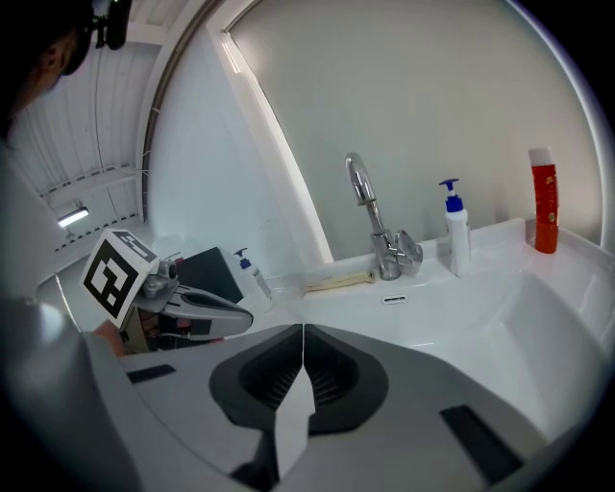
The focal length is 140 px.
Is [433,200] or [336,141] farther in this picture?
[336,141]

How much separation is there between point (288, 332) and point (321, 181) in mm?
517

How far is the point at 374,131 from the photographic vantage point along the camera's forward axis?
36.0 centimetres

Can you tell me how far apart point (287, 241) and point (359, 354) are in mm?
437

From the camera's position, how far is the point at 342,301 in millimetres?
330

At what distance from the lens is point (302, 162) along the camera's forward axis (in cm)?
51.3

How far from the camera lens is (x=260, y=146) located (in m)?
0.421

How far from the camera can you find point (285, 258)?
0.512 meters

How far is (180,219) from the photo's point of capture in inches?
36.60

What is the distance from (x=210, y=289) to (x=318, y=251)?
588 mm

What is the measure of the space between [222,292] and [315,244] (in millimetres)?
572

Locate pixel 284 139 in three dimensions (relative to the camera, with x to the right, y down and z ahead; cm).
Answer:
(-8.9, -44.6, 50.9)

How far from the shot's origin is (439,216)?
34.8 cm

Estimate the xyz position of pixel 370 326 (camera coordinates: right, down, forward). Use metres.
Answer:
(0.147, 0.179, 0.298)

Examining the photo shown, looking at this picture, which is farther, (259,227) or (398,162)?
(259,227)

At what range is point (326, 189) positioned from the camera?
0.506 m

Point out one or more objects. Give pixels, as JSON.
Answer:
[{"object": "red bottle", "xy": [546, 207]}]

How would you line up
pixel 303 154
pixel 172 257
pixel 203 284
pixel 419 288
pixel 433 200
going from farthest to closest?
pixel 172 257
pixel 203 284
pixel 303 154
pixel 433 200
pixel 419 288
